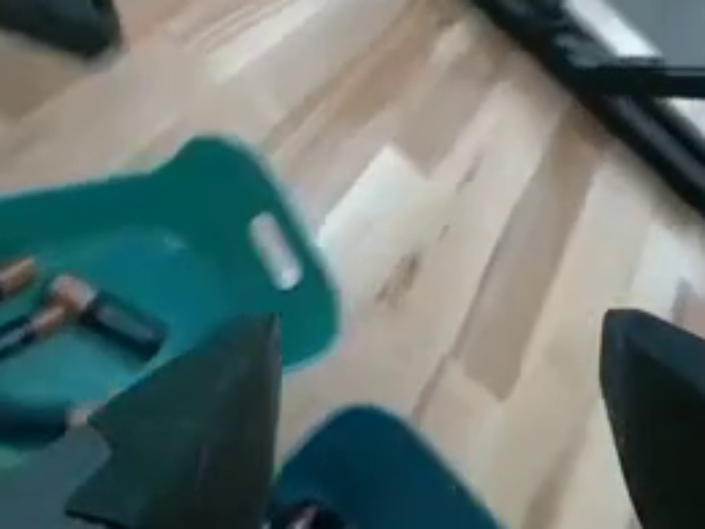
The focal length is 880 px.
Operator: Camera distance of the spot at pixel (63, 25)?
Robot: ~31.2 cm.
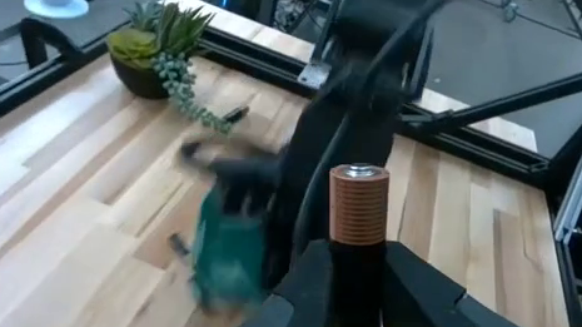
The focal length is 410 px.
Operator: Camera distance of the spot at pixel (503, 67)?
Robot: ~310.2 cm.
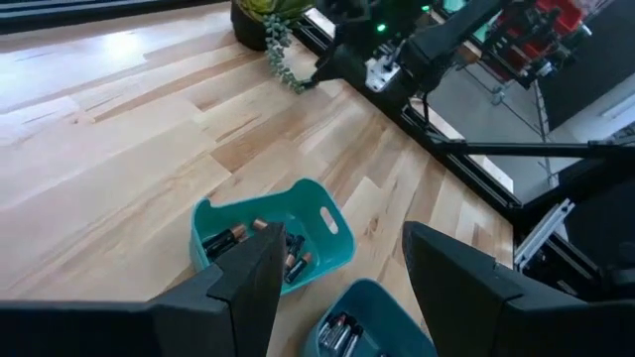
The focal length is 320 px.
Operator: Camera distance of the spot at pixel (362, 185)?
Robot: ~49.9 cm.
